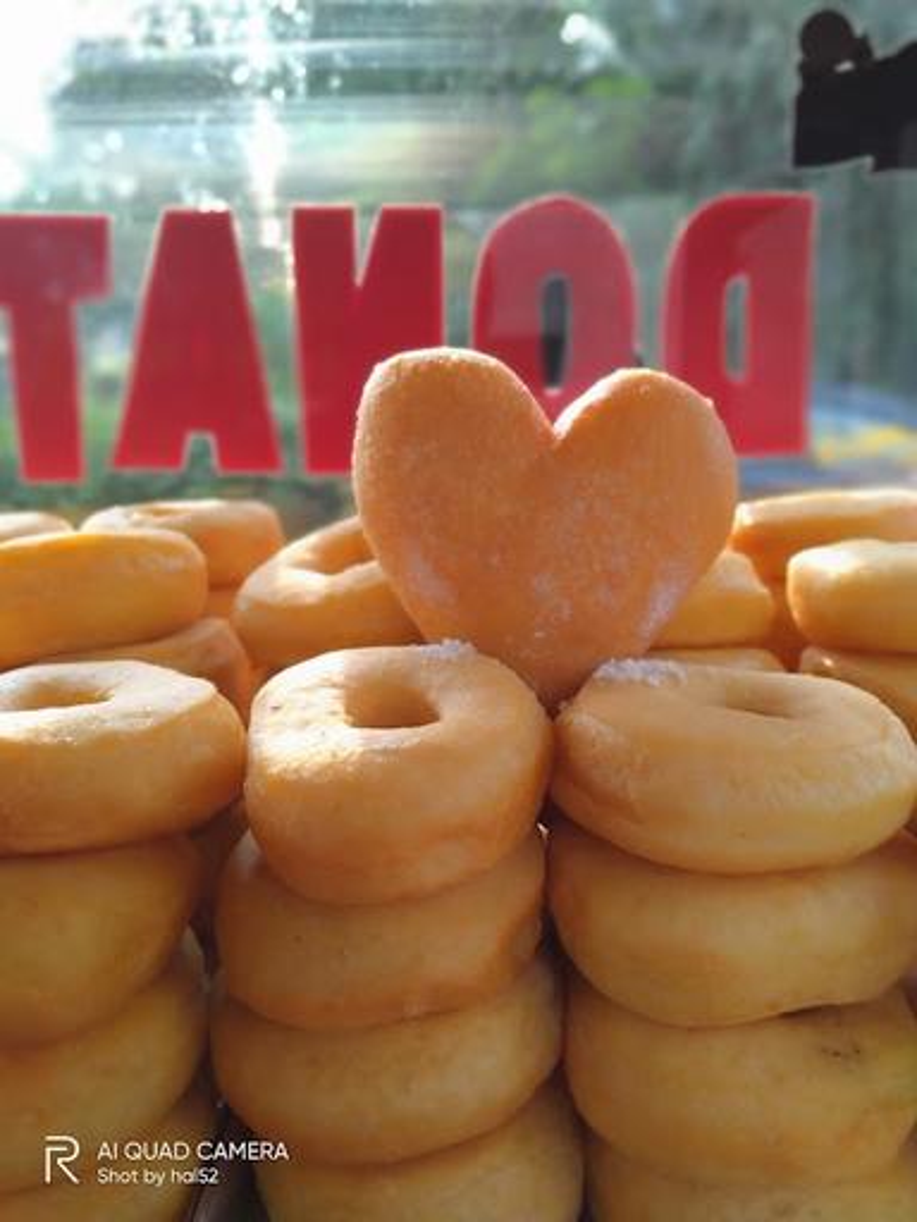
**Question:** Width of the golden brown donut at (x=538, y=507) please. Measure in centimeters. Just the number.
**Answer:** 9.7

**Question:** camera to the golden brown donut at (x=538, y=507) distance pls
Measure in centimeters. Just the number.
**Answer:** 44.1

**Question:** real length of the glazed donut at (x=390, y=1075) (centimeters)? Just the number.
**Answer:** 7.9

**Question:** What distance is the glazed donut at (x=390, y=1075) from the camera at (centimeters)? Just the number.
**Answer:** 40.1

